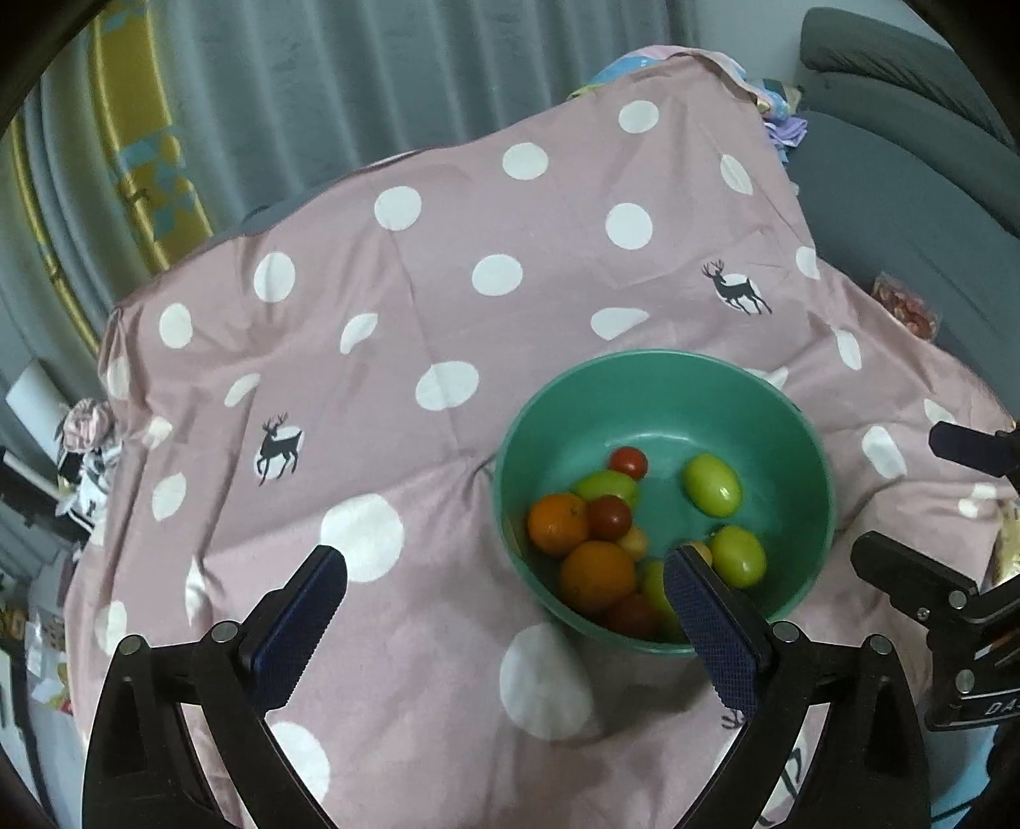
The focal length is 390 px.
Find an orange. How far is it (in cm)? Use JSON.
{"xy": [597, 574], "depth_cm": 20.7}
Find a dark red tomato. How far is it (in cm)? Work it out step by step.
Position in the image: (611, 519)
Endpoints: (588, 518), (632, 518)
Apparent size = 632 - 588 = 44 px
True size ~ 2.7 cm
Depth = focal length * true size / apparent size = 390 * 2.7 / 44 = 23.9 cm
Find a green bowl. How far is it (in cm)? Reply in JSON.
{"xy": [677, 407], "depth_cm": 28.2}
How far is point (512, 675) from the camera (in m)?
0.199
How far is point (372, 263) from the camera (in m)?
0.485
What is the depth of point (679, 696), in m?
0.160
